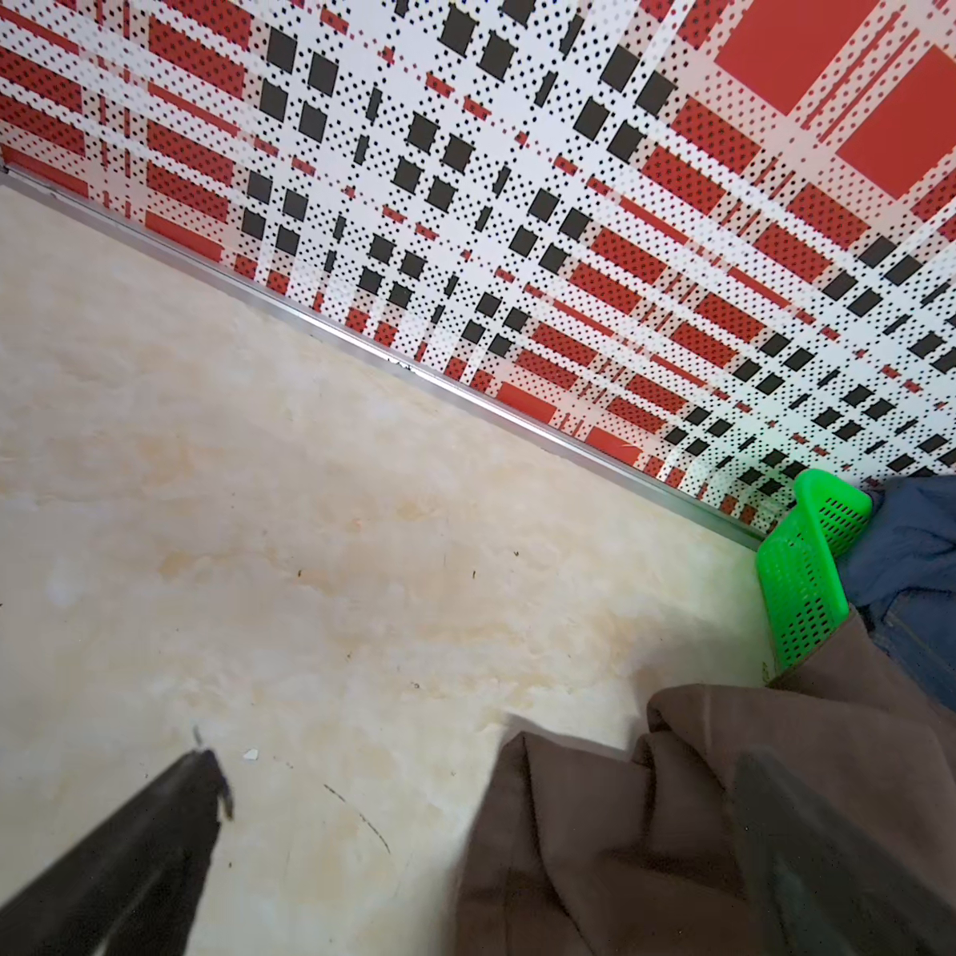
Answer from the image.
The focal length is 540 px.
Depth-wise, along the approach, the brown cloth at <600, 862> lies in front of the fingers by 128 mm.
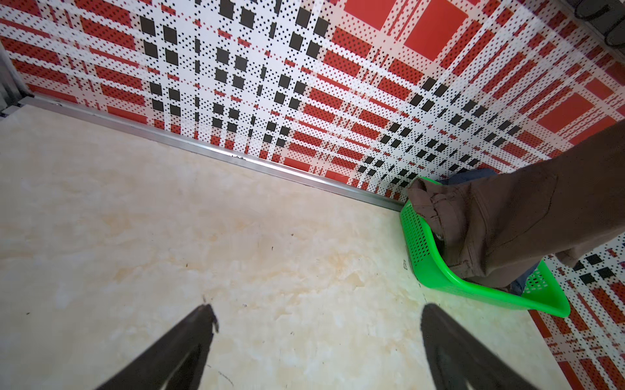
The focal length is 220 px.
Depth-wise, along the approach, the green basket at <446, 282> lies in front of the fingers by 238 mm.
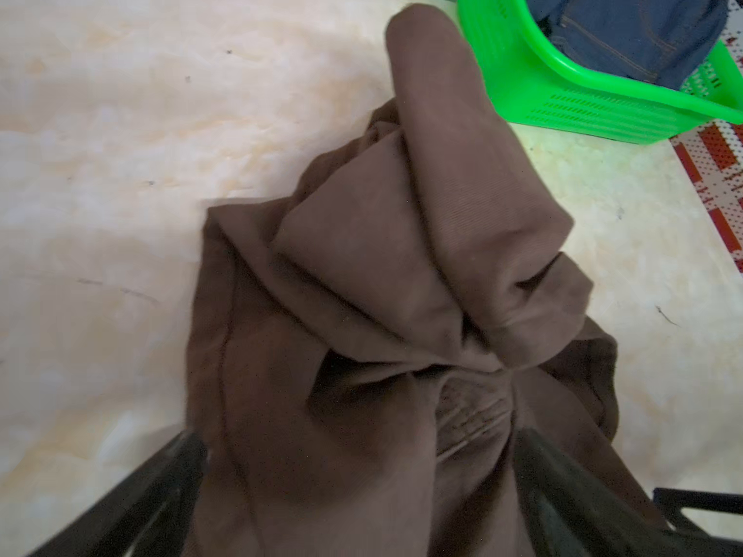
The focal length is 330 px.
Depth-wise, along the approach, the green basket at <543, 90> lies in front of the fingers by 305 mm.
